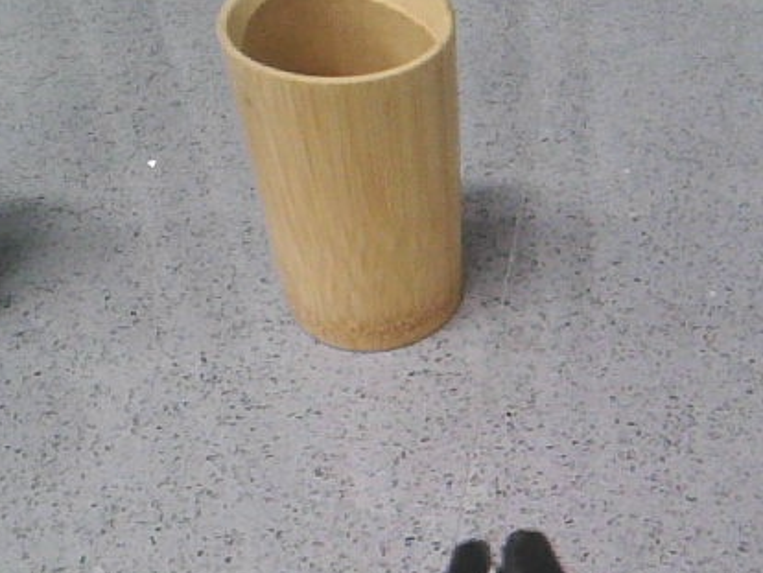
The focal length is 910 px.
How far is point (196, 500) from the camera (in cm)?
33.2
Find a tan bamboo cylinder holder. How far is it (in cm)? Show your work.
Location: (340, 48)
Endpoints: (256, 179), (458, 128)
Size in the image = sqrt((458 - 256)**2 + (179 - 128)**2) = 208 px
True size ~ 7.4 cm
Depth = focal length * true size / size in the image = 910 * 7.4 / 208 = 32.4 cm
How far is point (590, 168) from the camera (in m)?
0.468
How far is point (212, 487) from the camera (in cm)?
33.6
